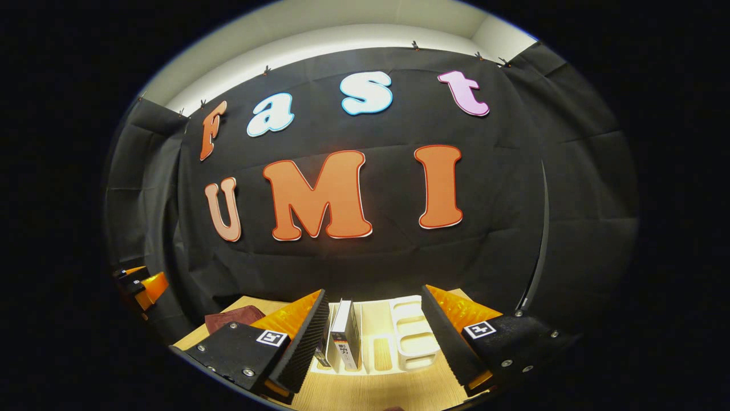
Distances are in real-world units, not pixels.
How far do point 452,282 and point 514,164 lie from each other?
635 millimetres

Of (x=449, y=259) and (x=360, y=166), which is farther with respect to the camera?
(x=449, y=259)

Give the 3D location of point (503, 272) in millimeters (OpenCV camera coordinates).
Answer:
(650, 331, 630)

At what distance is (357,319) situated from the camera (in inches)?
17.83

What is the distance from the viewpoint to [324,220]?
573 mm

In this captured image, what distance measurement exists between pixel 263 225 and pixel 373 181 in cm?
42.7

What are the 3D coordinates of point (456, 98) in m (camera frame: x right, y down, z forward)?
(0.345, -0.484, 0.504)

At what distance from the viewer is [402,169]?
0.551m

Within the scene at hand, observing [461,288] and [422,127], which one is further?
[461,288]

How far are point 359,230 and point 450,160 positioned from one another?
0.405 metres

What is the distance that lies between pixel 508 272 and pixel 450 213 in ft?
1.671

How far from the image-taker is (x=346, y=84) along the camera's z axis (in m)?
0.510

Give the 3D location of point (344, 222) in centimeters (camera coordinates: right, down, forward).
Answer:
(-6.9, 4.4, 57.4)

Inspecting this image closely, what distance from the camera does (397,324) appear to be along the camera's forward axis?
372 millimetres

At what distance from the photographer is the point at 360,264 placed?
2.032 feet

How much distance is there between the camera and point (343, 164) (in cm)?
54.0

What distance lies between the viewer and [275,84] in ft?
1.682

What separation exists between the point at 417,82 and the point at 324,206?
62.2cm

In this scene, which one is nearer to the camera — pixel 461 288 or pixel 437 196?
pixel 437 196

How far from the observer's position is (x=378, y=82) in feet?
1.663

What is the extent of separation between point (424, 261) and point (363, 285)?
254 mm
